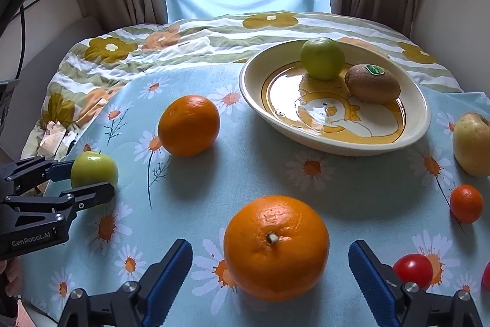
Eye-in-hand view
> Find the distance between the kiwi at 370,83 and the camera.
~174 mm
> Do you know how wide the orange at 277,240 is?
~55 mm
